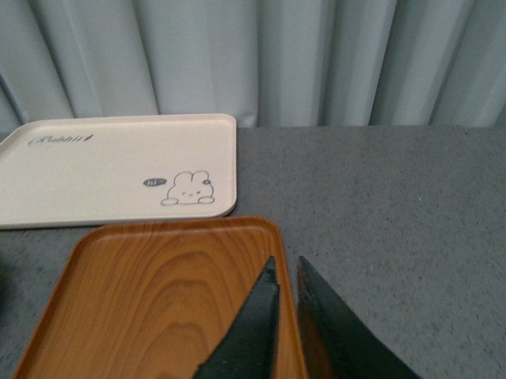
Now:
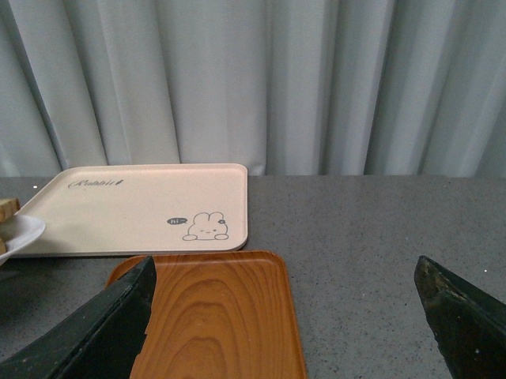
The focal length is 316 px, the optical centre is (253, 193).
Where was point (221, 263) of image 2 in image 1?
[206, 232]
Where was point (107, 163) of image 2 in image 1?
[73, 114]
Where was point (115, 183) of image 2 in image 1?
[83, 139]
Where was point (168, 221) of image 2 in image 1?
[145, 183]
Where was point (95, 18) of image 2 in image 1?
out of view
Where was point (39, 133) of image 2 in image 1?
out of view
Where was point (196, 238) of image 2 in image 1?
[177, 201]
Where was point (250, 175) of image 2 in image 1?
[239, 127]
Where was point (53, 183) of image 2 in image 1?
[10, 140]
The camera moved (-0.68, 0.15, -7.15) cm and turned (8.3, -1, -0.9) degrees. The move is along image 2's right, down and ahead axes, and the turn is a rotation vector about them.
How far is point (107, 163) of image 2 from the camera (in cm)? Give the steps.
Same point in image 1: (73, 114)
Lens distortion: small
With the camera's turn undone = (73, 114) rotated by (-8.3, 1, 0.9) degrees = (86, 159)
Disparity in x = 86 - 107 = -21 px
Pixels from centre = 86 - 253 = -167 px
Depth = (focal length × move right - pixels from centre × move ahead) / disparity = (316 × (-0.68) - (-167) × (-7.15)) / (-21) = (-214.88 - 1194.05) / (-21) = -1408.93 / (-21) = 67.1 cm
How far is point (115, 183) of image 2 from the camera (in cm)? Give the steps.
Same point in image 1: (83, 139)
Lens distortion: small
With the camera's turn undone = (83, 139) rotated by (-8.3, 1, 0.9) degrees = (93, 183)
Disparity in x = 93 - 115 = -22 px
Pixels from centre = 93 - 253 = -160 px
Depth = (focal length × move right - pixels from centre × move ahead) / disparity = (316 × (-0.68) - (-160) × (-7.15)) / (-22) = (-214.88 - 1144) / (-22) = -1358.88 / (-22) = 61.8 cm
